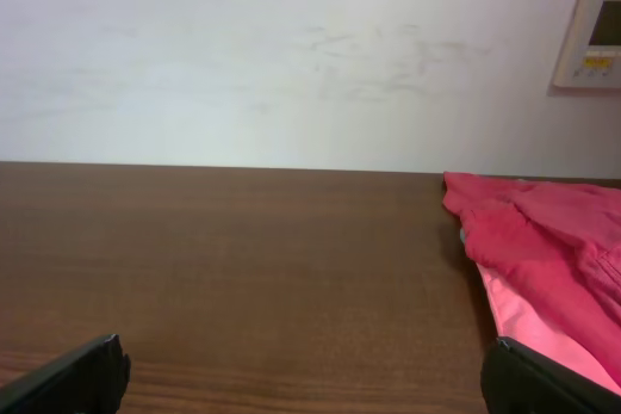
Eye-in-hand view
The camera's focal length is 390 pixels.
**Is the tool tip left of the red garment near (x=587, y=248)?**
Yes

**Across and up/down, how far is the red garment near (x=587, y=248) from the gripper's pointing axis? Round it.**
Move the gripper 0.23 metres to the right and 0.09 metres down.

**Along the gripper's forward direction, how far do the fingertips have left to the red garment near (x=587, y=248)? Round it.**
It's 0.21 metres.

